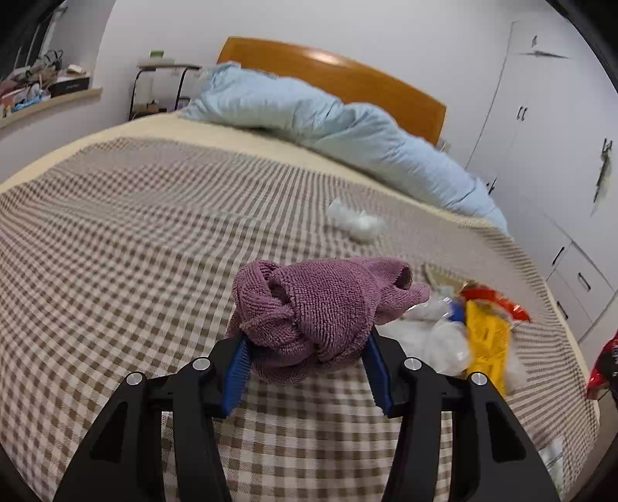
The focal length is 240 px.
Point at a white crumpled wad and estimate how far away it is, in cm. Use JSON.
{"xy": [357, 222], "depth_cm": 32.6}
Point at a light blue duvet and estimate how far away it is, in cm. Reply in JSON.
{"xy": [317, 120], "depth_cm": 71.5}
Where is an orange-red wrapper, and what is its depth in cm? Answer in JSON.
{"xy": [496, 297], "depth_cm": 23.8}
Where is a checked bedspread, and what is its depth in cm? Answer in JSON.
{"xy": [116, 247], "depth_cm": 18.9}
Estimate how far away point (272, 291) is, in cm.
10.2
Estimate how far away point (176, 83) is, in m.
1.063
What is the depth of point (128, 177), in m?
0.292
